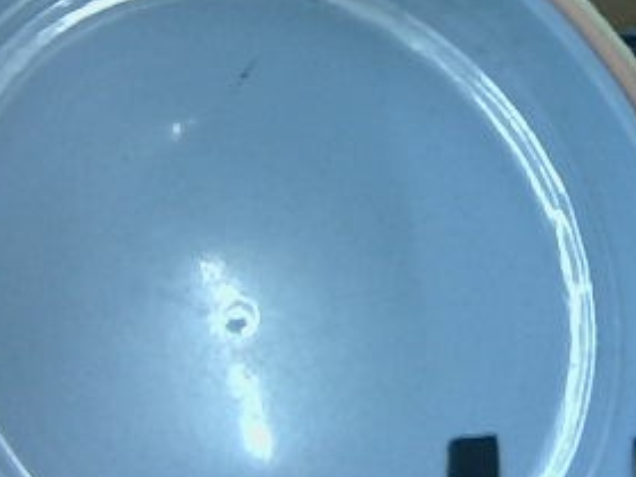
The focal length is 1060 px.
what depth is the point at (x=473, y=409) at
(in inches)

About 9.4 inches

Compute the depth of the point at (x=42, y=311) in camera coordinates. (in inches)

About 10.5 inches

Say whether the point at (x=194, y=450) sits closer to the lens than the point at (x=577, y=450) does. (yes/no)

No

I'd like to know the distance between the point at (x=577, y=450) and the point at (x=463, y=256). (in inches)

About 1.9 inches

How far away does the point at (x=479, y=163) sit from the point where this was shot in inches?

About 8.7 inches

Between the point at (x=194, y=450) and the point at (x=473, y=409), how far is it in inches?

About 2.8 inches

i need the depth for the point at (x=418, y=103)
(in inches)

About 8.7 inches

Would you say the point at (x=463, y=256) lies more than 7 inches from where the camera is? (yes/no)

Yes

